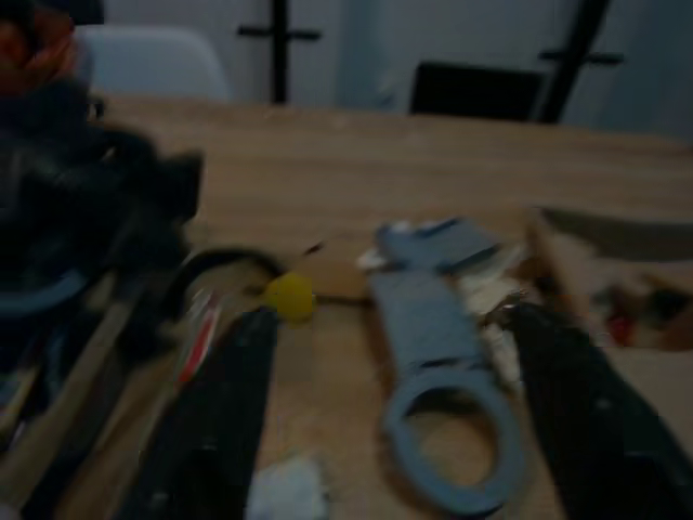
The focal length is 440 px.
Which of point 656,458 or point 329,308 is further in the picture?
point 329,308

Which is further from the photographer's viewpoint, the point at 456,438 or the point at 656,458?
the point at 456,438

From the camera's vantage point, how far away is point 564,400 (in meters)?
0.079

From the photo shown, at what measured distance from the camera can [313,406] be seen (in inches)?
9.63

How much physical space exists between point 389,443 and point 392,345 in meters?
0.054

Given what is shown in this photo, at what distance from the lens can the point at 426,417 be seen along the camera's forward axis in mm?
240

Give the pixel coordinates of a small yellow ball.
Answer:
(289, 296)

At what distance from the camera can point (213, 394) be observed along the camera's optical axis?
73 mm

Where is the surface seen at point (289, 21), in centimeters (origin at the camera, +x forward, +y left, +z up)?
(106.9, 15.1, 57.5)

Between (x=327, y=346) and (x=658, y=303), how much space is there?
0.748 ft

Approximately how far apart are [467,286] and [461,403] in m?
0.093

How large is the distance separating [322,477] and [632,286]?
9.87 inches

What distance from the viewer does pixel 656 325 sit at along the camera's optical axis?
29.7cm

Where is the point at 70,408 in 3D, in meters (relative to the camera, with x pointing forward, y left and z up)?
(0.174, 0.112, -0.060)

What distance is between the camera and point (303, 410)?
24.2cm

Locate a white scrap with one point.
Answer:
(284, 491)

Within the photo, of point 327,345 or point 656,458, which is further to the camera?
point 327,345

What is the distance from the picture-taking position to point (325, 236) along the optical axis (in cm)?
38.0

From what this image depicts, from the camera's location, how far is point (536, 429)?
89mm
